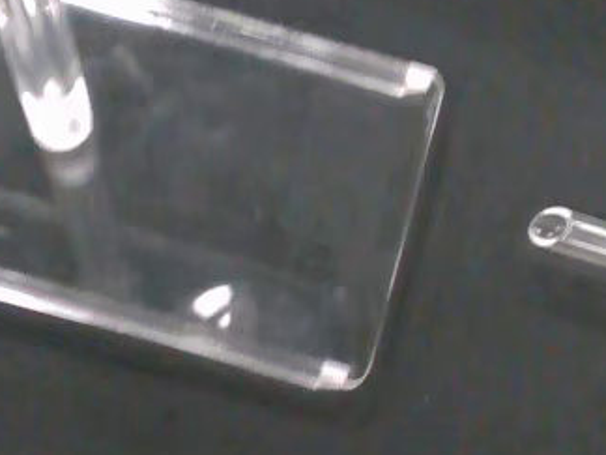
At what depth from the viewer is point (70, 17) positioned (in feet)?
1.086

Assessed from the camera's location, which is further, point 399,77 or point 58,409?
point 399,77

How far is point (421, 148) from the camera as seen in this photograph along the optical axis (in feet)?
1.062

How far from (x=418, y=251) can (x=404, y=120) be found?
0.131 ft

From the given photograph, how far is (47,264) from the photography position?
30.4 centimetres

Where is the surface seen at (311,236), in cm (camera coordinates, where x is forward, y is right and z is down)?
(31.2, 0.2, 0.3)

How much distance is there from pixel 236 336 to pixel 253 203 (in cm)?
3.8

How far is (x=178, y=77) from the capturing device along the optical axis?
0.326 m

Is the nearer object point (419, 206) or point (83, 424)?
point (83, 424)

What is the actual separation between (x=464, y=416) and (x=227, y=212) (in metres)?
0.084

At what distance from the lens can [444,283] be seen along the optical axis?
0.311m

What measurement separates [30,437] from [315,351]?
0.244 ft

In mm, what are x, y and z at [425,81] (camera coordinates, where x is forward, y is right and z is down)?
(332, 36, -43)

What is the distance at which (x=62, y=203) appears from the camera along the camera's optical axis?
31.0cm

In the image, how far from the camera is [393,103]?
328 mm

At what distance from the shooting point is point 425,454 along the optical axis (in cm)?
29.4

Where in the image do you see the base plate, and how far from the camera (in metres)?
[204,167], 0.317 metres
